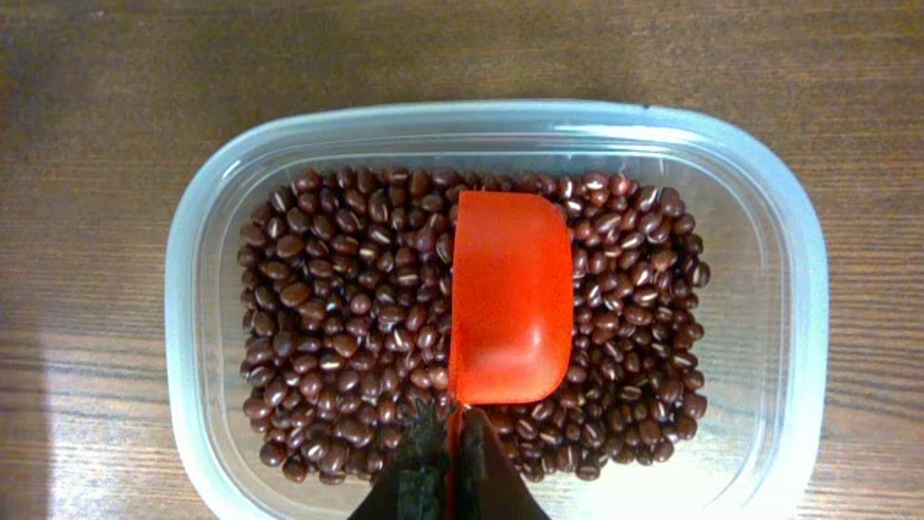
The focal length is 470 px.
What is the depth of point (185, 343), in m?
0.121
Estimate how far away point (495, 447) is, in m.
0.074
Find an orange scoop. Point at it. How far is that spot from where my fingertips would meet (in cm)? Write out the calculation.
Where the fingertips would meet: at (457, 431), depth ~ 9.5 cm
Orange scoop: at (511, 257), depth ~ 11.1 cm
Forward = object depth - fingertip depth = 11.1 - 9.5 = 1.6 cm
Right of the fingertips ~ 1.3 cm
Down from the fingertips ~ -3.5 cm
Distance = sqrt(forward**2 + right**2 + down**2) = sqrt(1.6**2 + 1.3**2 + (-3.5)**2) = 4.1 cm
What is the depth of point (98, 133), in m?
0.199
